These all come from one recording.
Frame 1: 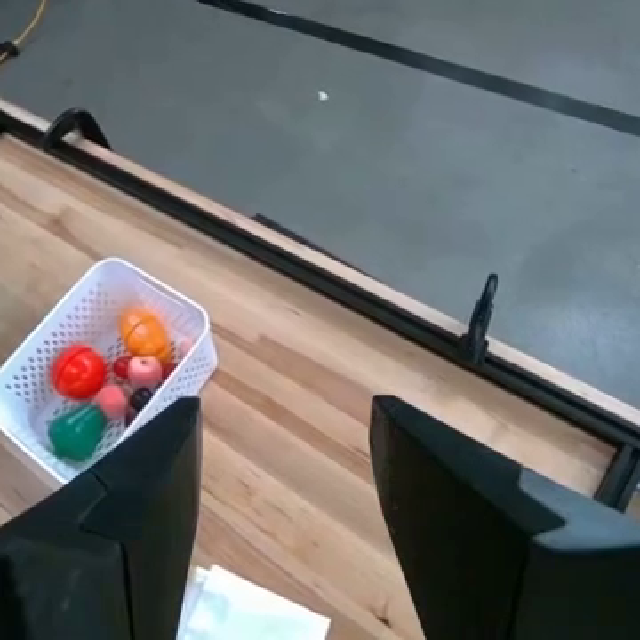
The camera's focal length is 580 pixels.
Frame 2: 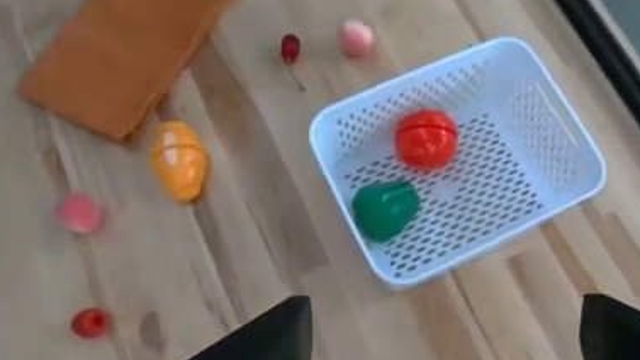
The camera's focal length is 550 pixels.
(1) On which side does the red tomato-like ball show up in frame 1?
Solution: left
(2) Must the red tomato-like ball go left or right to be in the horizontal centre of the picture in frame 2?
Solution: left
